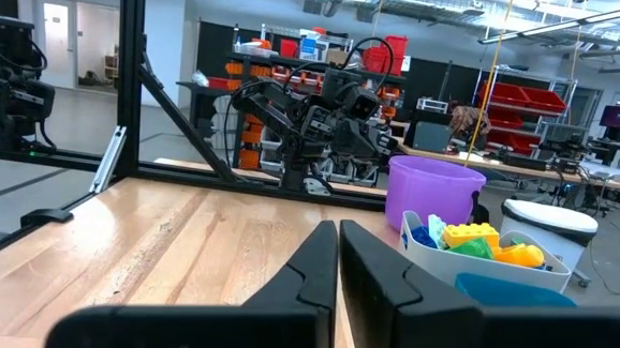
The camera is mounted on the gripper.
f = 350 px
How far from the camera would you say the spot at 560,163 is?
248 centimeters
What is the depth value of the spot at 351,27?
498 centimeters
hey which is further back, the spot at 284,112 or the spot at 171,20
the spot at 171,20
Distance from the spot at 157,120 to the spot at 469,30?
447 centimeters
Estimate how far the spot at 171,20 lies from the spot at 563,63 in the physical scene.
565 centimeters
Compute the depth of the spot at 157,120 in camera coordinates.
407 centimeters
